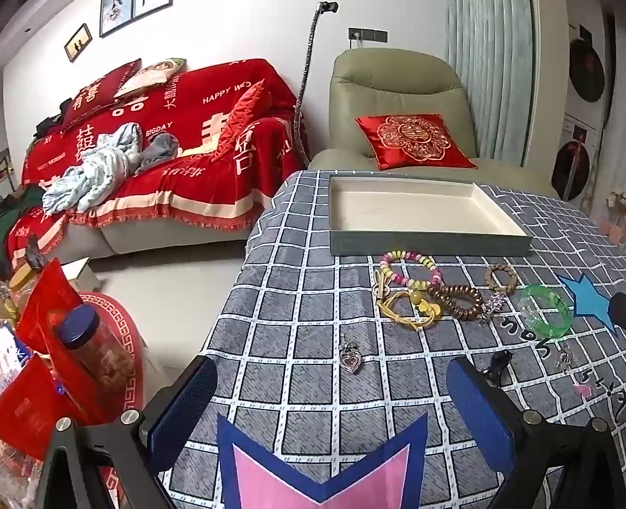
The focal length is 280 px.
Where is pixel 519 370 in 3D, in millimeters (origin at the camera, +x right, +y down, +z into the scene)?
(184, 100, 179)

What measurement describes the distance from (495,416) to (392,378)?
0.148 meters

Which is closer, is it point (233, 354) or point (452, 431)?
point (452, 431)

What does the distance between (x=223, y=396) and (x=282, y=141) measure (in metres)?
0.911

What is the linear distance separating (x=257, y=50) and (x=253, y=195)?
1.190 m

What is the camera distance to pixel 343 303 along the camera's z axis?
0.271 m

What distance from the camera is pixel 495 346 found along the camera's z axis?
8.08 inches

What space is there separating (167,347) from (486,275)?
1.055 metres

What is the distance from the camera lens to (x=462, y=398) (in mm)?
78

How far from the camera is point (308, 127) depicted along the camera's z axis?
5.489ft

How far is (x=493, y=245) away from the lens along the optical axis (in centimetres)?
31.1

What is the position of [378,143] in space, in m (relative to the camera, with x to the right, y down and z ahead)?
(0.259, -0.458, 1.045)

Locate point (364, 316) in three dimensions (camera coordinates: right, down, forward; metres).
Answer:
(0.048, 0.058, 0.251)

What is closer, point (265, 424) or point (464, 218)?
point (265, 424)

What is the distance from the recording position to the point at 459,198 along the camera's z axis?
1.567 ft

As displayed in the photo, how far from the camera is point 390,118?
1.091 metres

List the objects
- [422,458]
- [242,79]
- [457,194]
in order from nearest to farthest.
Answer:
1. [422,458]
2. [457,194]
3. [242,79]

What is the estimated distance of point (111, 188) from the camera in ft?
3.272

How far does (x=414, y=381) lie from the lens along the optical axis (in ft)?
0.620

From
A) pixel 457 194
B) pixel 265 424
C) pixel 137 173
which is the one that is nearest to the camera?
pixel 265 424

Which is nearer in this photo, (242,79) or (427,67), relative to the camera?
(427,67)

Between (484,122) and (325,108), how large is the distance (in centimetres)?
97.2

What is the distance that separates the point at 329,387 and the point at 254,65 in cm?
170.8
